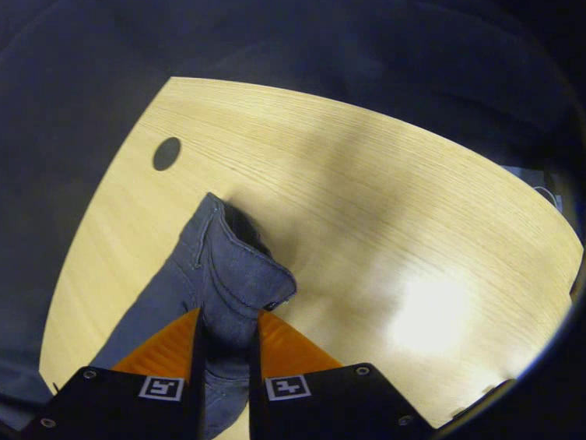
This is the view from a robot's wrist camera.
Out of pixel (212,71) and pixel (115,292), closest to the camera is pixel (115,292).
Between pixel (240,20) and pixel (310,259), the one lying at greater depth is pixel (240,20).
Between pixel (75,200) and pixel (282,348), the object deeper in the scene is pixel (75,200).
